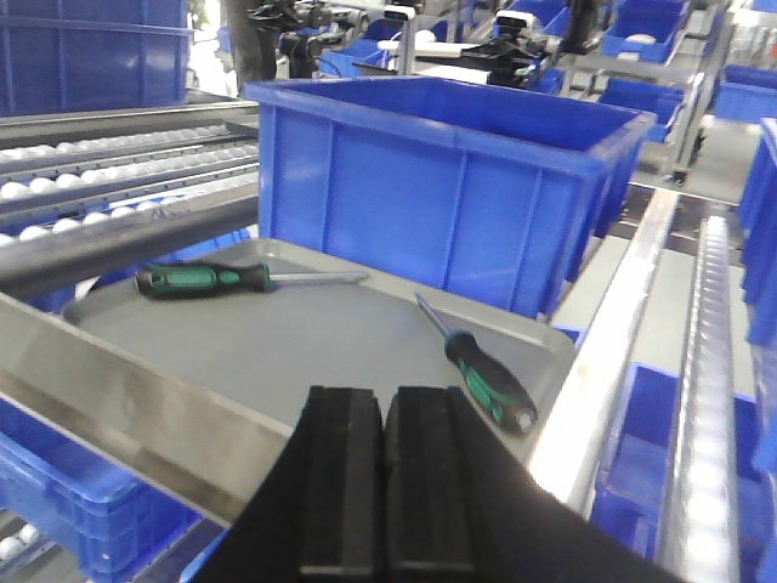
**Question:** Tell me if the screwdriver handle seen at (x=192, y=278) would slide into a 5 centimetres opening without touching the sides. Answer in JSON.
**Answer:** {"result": true}

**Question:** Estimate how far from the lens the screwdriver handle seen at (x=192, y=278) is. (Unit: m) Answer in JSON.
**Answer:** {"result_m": 0.506}

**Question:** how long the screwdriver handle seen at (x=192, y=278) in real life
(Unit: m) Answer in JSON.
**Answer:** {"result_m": 0.108}

